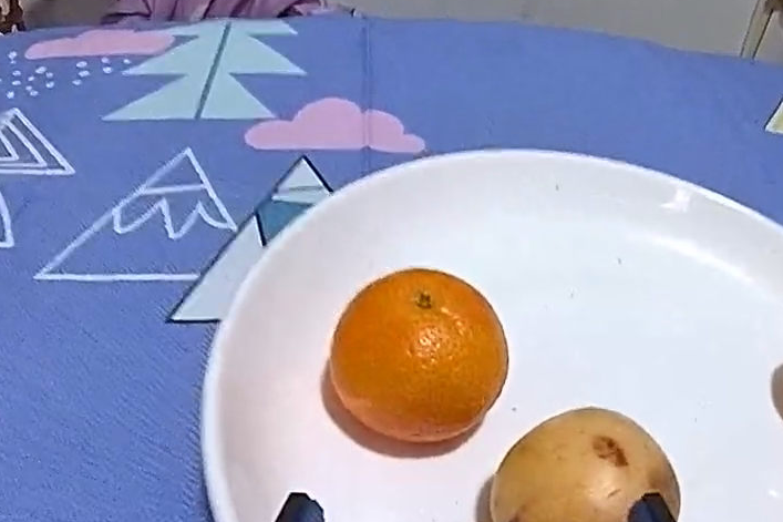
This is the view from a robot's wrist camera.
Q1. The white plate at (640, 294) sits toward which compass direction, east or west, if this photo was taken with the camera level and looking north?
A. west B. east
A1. B. east

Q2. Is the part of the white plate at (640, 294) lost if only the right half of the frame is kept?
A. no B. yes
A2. A. no

